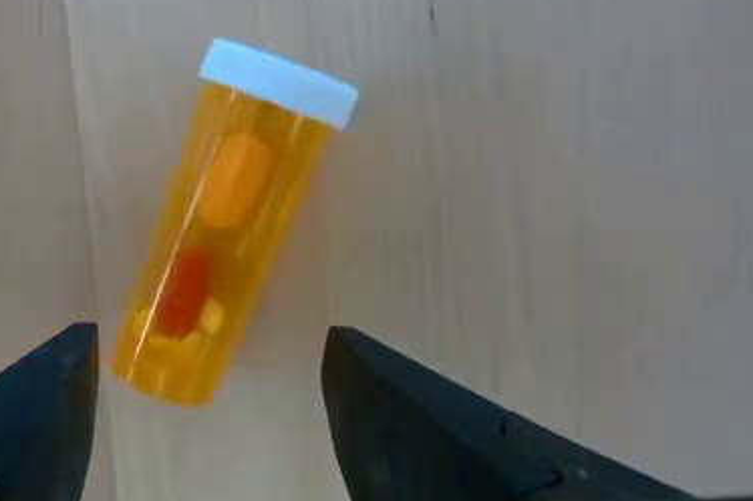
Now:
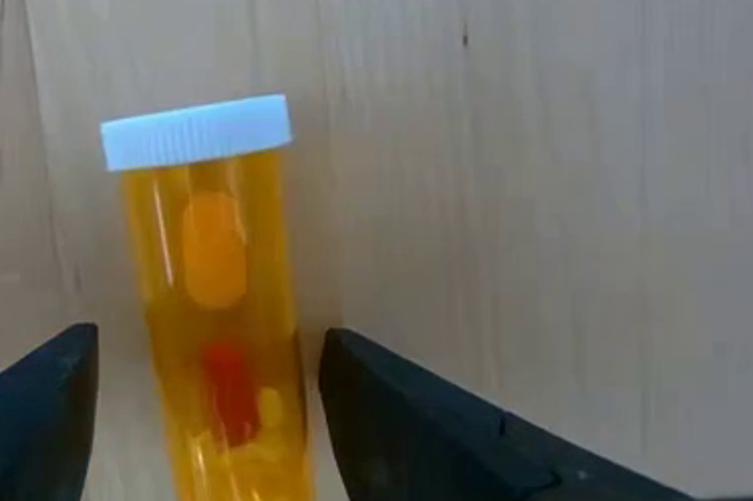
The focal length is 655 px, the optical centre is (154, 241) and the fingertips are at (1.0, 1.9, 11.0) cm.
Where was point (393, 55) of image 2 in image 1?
[371, 36]
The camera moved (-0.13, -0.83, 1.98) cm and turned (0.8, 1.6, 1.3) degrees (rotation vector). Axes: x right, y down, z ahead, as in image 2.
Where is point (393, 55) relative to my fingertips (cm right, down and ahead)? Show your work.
Match in image 1: (371, 36)
Lens distortion: small
With the camera's turn undone = (371, 36) rotated by (-0.8, -1.6, -1.3) degrees = (345, 43)
Shift in x = 345 - 393 = -48 px
Pixels from centre = 345 - 154 = 191 px
Depth = (focal length · move right - pixels from centre · move ahead) / shift = (655 · (-0.13) - 191 · 1.98) / (-48) = (-85.15 - 378.18) / (-48) = -463.33 / (-48) = 9.7 cm
Right of the camera = (x - centre x) · depth / focal length = (393 - 154) · 9.7 / 655 = 3.5 cm
Down from the camera = (y - centre y) · depth / focal length = (55 - 241) · 9.7 / 655 = -2.8 cm
Offset = (right, down, depth) - fingertips = (3.5, -2.8, 9.7) - (1.0, 1.9, 11.0) = (2.5, -4.7, -1.3) cm
Between the fingers? no
